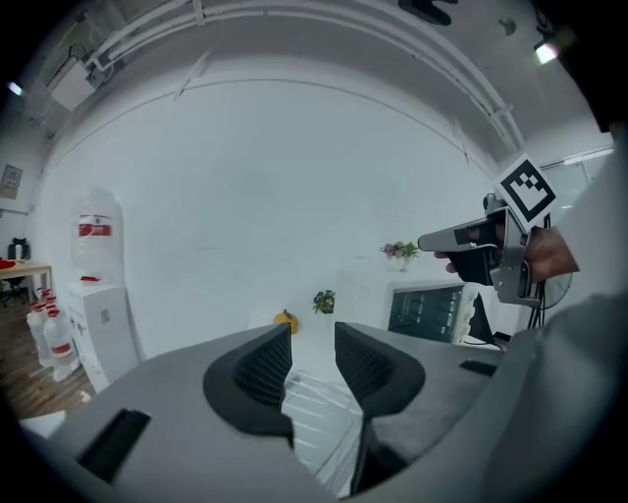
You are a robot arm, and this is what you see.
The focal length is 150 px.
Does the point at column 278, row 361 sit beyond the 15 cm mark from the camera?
no
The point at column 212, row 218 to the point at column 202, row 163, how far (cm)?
30.2
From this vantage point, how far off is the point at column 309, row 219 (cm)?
65.5
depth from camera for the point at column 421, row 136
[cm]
84.5
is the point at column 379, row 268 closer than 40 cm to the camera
no
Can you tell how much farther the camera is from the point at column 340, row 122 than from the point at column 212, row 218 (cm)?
13.1
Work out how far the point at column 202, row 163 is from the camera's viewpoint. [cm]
56.4
